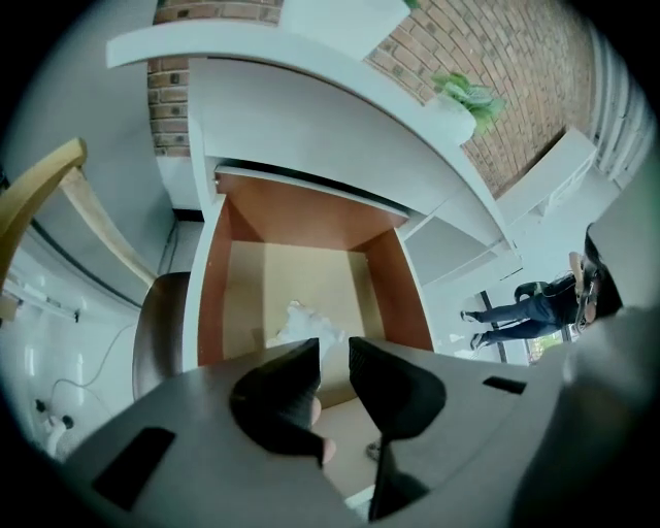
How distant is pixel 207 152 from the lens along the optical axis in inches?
3.78

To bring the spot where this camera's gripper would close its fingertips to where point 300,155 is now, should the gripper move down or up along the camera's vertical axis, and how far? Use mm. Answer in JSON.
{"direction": "up", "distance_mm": 149}

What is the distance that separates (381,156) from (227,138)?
5.37 inches

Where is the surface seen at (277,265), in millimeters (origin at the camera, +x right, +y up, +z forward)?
(-91, -4, 259)

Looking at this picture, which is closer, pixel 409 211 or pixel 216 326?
pixel 216 326

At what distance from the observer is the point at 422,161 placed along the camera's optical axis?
135 millimetres

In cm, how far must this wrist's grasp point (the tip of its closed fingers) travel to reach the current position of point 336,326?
15.4

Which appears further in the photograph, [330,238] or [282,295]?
[330,238]

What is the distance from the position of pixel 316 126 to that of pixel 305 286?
0.224 metres

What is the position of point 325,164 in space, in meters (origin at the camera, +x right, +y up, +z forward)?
(-0.005, 0.094, 0.133)

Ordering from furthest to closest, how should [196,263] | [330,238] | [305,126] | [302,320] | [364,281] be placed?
[364,281]
[330,238]
[302,320]
[196,263]
[305,126]

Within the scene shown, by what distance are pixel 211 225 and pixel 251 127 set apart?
104 mm

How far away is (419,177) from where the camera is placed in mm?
157

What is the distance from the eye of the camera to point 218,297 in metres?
0.166

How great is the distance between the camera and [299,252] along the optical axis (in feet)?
0.950

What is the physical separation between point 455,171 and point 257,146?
0.222m

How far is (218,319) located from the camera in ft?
0.533

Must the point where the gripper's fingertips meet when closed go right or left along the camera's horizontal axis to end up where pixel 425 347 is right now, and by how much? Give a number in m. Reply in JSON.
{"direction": "right", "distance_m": 0.137}

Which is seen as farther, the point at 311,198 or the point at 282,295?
the point at 282,295

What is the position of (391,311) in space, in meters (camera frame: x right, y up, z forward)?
(0.113, -0.091, 0.276)

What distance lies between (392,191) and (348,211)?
74 mm

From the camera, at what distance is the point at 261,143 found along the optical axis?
4.07 inches

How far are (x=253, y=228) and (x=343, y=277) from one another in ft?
0.612

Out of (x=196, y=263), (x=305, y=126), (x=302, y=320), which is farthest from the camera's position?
(x=302, y=320)

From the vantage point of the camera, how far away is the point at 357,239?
0.304m

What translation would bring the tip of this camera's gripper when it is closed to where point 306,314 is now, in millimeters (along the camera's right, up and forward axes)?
(-45, -24, 121)

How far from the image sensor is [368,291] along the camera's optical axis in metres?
0.316
